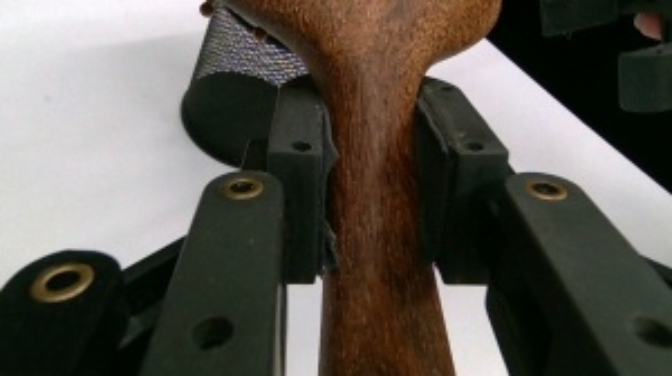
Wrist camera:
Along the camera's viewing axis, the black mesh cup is 11.8 inches out.
